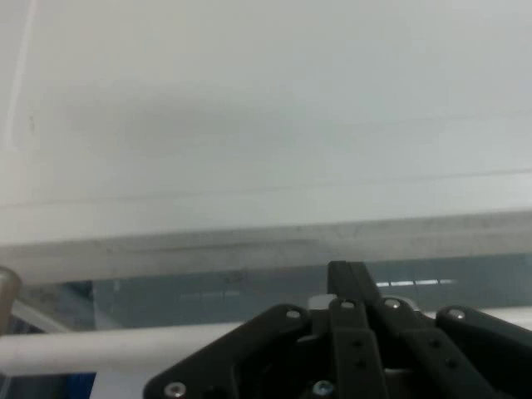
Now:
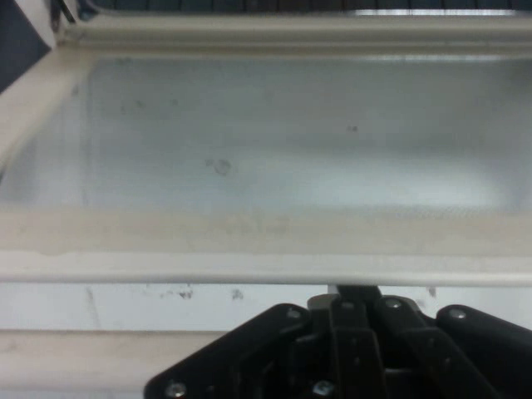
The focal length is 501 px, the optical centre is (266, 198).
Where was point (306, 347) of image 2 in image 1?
moved
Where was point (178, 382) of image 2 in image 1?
on the gripper
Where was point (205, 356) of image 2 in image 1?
on the gripper
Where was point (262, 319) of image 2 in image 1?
on the gripper
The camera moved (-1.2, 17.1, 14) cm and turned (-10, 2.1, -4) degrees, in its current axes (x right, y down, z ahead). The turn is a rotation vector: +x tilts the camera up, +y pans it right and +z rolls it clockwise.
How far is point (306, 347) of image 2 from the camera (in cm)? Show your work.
Same point in image 1: it moved, so can't triangulate
Estimated depth ~ 12.7 cm
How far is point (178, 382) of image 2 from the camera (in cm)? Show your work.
Same point in image 1: it moves with the camera, so can't triangulate
Estimated depth ~ 10.3 cm
